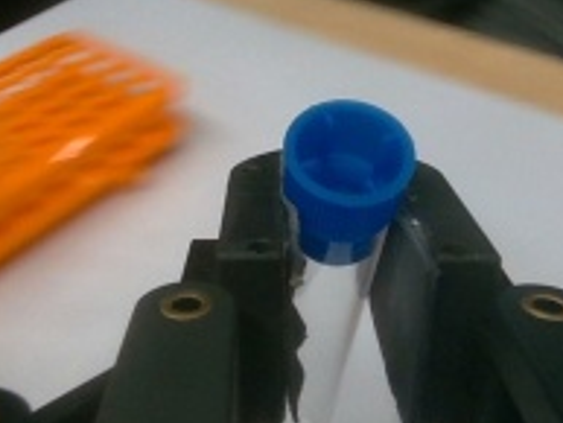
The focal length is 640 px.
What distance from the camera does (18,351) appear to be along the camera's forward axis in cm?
30.1

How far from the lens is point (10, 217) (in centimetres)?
33.2

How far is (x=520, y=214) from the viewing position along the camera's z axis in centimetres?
34.1

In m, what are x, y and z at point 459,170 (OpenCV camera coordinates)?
(0.103, -0.024, 0.370)

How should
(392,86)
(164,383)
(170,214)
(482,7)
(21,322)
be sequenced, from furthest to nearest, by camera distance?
(482,7) → (392,86) → (170,214) → (21,322) → (164,383)

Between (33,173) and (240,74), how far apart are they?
18.8 cm

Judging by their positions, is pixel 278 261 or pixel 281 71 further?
pixel 281 71

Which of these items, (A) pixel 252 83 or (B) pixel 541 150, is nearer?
(B) pixel 541 150

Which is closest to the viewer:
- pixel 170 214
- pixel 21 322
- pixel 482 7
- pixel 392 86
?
pixel 21 322

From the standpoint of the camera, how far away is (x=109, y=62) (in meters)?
0.40

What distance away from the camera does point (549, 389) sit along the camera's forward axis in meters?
0.06

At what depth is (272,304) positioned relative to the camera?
0.252ft

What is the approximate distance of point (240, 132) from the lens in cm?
41.2

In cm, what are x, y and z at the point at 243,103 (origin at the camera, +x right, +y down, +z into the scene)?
(-2.6, -7.5, 43.5)

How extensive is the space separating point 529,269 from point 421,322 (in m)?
0.26

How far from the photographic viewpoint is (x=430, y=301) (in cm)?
7.8

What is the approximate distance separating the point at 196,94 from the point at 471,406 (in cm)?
39.0

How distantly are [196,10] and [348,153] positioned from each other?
0.49 m

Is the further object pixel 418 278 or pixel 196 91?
pixel 196 91

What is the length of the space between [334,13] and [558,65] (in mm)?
194

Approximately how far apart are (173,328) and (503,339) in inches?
1.40

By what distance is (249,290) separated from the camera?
7.6cm

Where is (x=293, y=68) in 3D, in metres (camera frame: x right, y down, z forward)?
(0.008, -0.106, 0.463)
